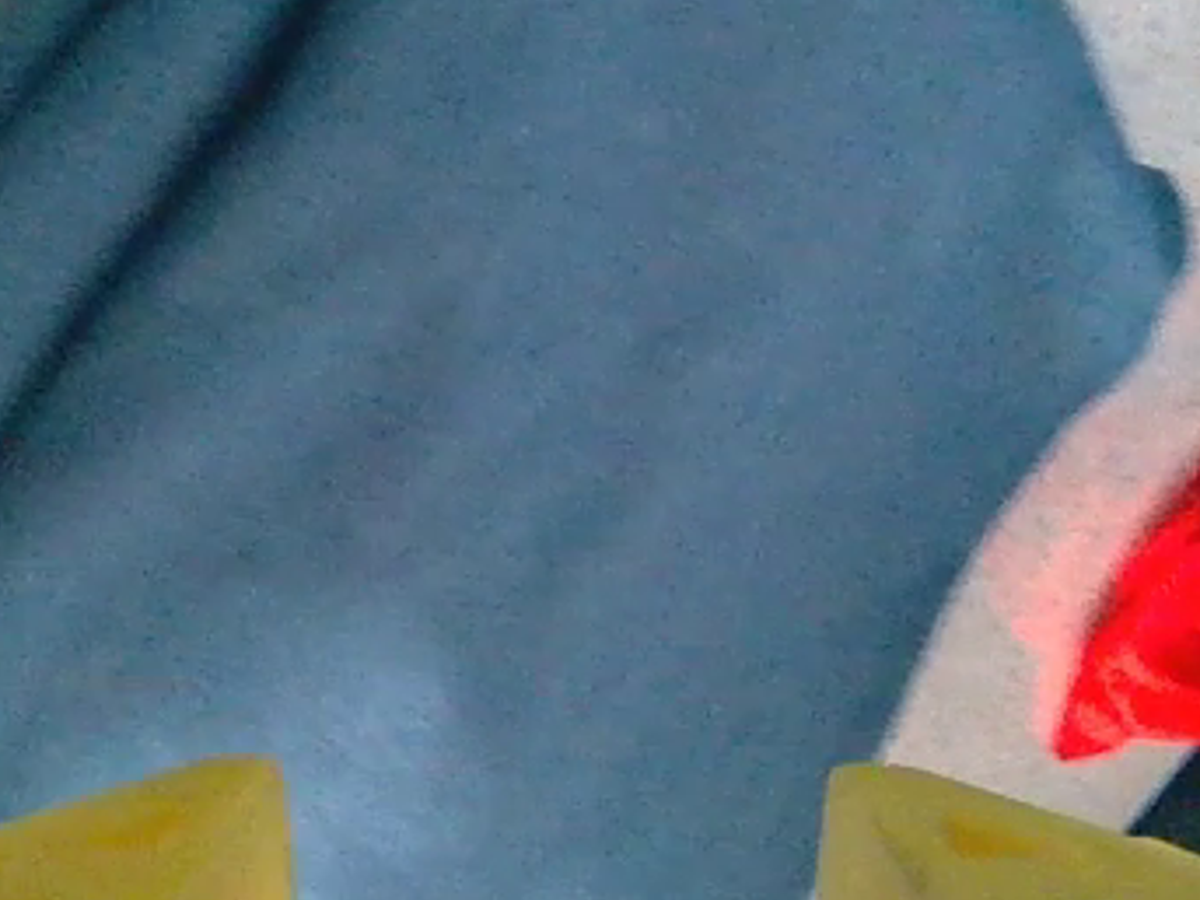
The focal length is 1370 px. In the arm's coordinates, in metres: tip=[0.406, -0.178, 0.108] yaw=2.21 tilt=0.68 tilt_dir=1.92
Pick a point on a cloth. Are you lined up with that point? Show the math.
Cloth: pixel (530, 211)
Where the gripper would land, going straight down: (100, 300)
Error right in the image ≈ 0.049 m
Error up in the image ≈ -0.003 m
Image right, in the arm's axes = (cos(yaw), sin(yaw)) = (cos(2.21), sin(2.21)) = (-0.597, 0.803)
Image up, in the arm's axes = (-sin(yaw), cos(yaw)) = (-0.803, -0.597)
Move = error right × image right + error up × image up = 0.049 × (-0.597, 0.803) + (-0.003) × (-0.803, -0.597) = (-0.027, 0.041) m
New position = tip + move = (0.406, -0.178) + (-0.027, 0.041) = (0.379, -0.137) m
Length of the move = √((-0.027)² + 0.041²) = 0.049 m
Lined up (within 0.02 m)? 0.049 ≥ 0.02, so no
